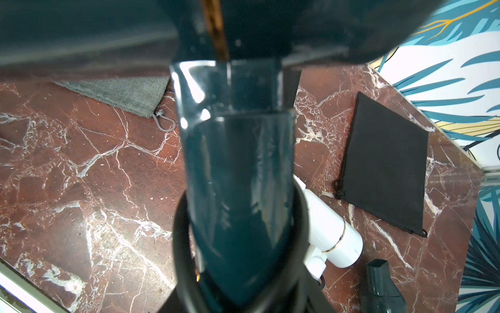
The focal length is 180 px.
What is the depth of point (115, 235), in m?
0.262
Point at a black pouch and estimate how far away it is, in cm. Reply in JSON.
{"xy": [381, 183], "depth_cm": 37.7}
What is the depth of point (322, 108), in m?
0.395
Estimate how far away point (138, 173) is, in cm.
28.6
